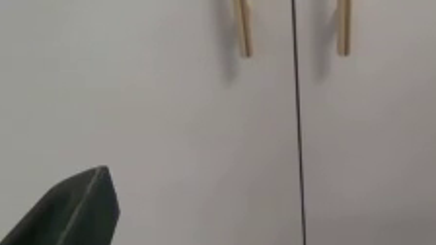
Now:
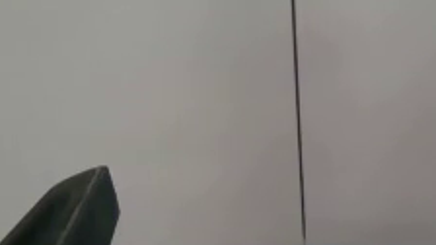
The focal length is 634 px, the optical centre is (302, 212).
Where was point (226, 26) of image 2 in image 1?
[246, 153]
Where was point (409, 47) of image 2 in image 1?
[398, 168]
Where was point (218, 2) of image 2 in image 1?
[240, 137]
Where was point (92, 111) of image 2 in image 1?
[130, 213]
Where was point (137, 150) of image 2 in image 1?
[166, 241]
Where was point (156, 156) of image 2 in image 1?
out of view
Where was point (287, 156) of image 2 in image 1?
out of view
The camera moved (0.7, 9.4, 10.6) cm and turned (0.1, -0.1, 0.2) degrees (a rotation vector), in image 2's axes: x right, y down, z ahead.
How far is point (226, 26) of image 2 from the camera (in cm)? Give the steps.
In image 1: (246, 153)
Lens distortion: small
With the camera's turn undone = (246, 153) rotated by (-0.1, 0.1, -0.2) degrees = (247, 154)
Shift in y = 154 - 26 = 128 px
Pixels from centre = 154 - 212 = -58 px
Depth = (focal length · move down - pixels from centre · move ahead) / shift = (634 · 9.4 - (-58) · 10.6) / 128 = (5959.6 - (-614.8)) / 128 = 6574.4 / 128 = 51.4 cm
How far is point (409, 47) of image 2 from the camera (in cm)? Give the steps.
In image 1: (398, 168)
Lens distortion: small
With the camera's turn undone = (398, 168) rotated by (-0.1, 0.1, -0.2) degrees = (399, 169)
Shift in y = 169 - 47 = 122 px
Pixels from centre = 169 - 212 = -43 px
Depth = (focal length · move down - pixels from centre · move ahead) / shift = (634 · 9.4 - (-43) · 10.6) / 122 = (5959.6 - (-455.8)) / 122 = 6415.4 / 122 = 52.6 cm
